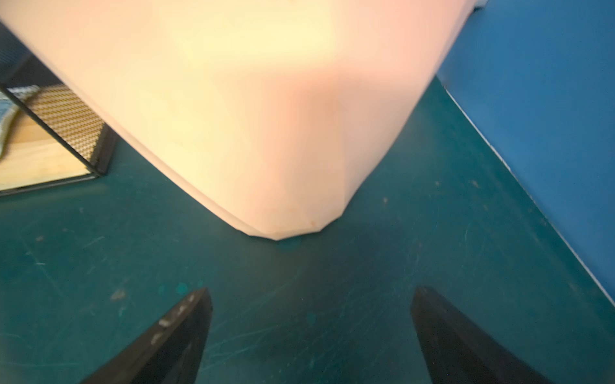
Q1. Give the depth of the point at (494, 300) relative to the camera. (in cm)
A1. Maybe 17.3 cm.

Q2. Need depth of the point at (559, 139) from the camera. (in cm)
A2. I'd say 24.7 cm.

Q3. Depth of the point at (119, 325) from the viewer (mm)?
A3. 155 mm from the camera.

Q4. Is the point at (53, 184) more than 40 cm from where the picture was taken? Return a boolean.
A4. False

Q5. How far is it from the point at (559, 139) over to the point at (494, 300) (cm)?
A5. It's about 20.9 cm.

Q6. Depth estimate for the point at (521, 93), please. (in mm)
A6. Roughly 281 mm.

